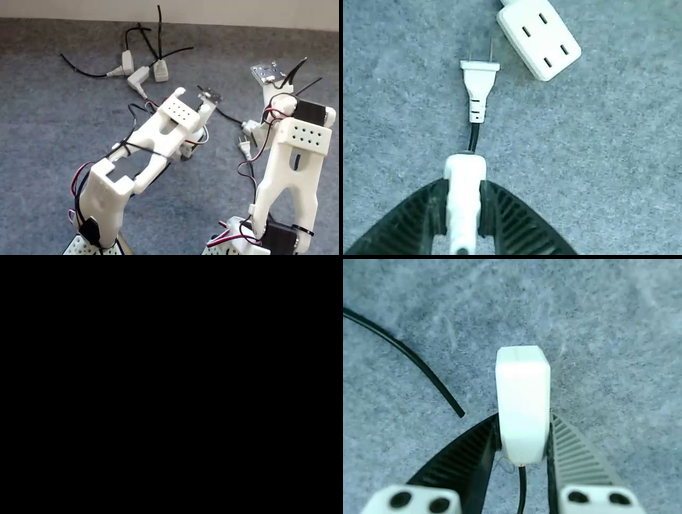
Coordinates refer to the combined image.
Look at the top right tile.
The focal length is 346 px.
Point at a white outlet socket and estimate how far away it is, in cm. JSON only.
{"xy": [539, 34], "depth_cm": 20.2}
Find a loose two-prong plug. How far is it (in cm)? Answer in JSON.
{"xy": [480, 81], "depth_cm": 21.4}
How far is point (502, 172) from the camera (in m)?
0.241
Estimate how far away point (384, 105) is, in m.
0.220
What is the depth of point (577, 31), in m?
0.224
